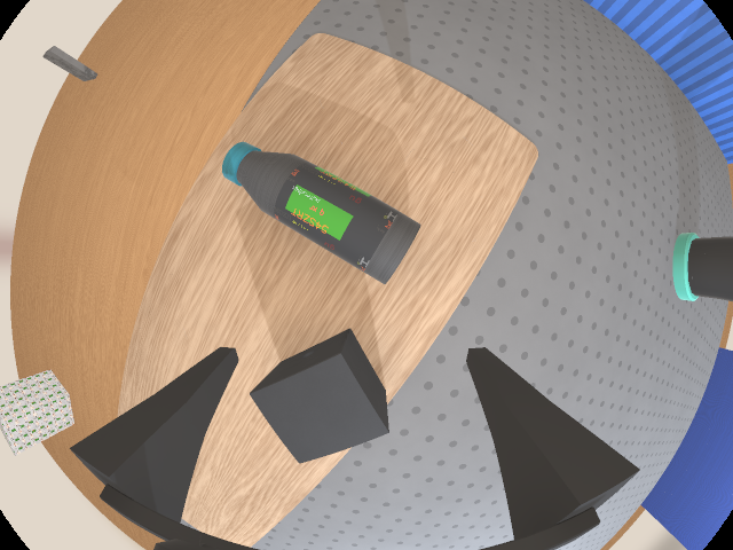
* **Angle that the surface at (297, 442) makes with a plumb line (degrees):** 90 deg
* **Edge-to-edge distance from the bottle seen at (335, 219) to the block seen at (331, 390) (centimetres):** 4.0 centimetres
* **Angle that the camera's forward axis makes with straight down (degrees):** 2 deg
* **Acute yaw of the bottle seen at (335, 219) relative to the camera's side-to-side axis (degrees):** 31 deg
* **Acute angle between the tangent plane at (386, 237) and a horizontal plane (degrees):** 4 deg
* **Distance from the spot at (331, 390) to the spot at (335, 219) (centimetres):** 9.3 centimetres
